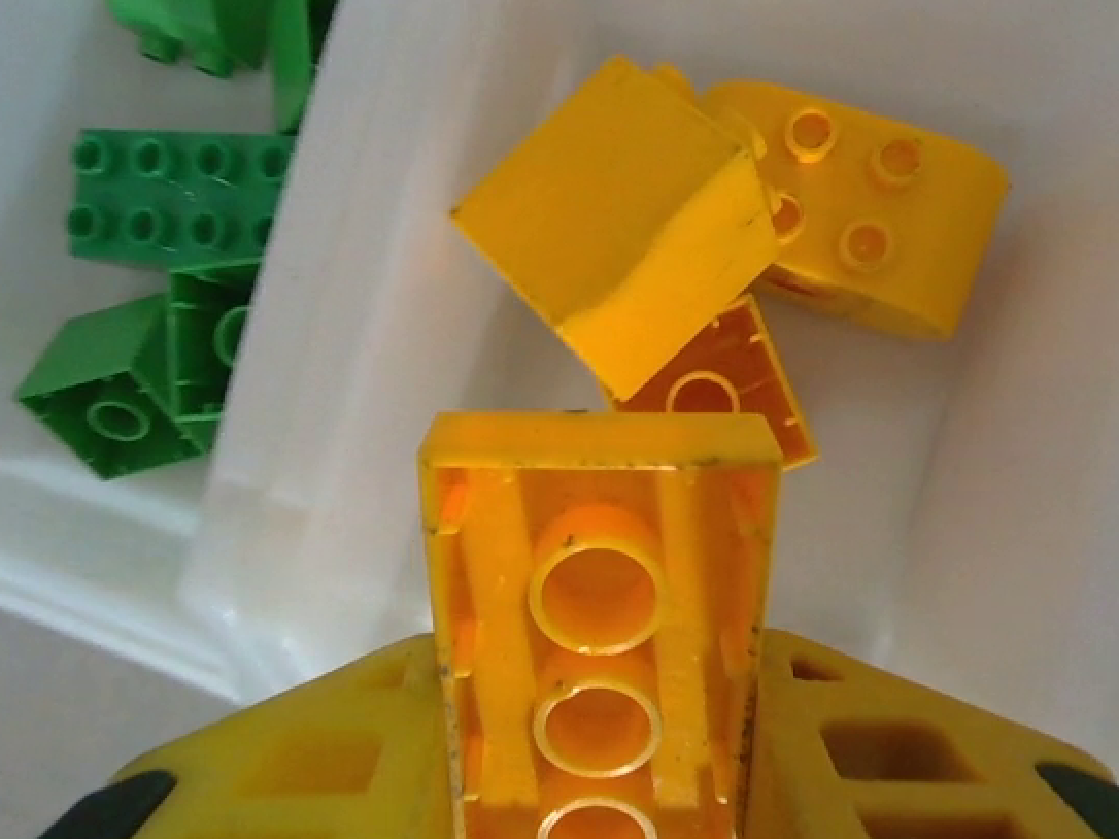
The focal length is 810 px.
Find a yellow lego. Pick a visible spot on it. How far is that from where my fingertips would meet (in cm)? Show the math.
Where the fingertips would meet: pixel (598, 683), depth ≈ 9.3 cm
Yellow lego: pixel (598, 541), depth ≈ 6.9 cm
Forward = object depth - fingertip depth = 6.9 - 9.3 = -2.4 cm
Right of the fingertips ≈ 0.0 cm
Down from the fingertips ≈ -2.1 cm
Distance = √(forward² + right² + down²) = √((-2.4)² + 0.0² + (-2.1)²) = 3.2 cm
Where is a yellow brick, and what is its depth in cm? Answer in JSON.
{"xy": [891, 205], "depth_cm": 14.6}
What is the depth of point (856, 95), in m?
0.17
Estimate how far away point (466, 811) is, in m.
0.07
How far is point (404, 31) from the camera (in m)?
0.12
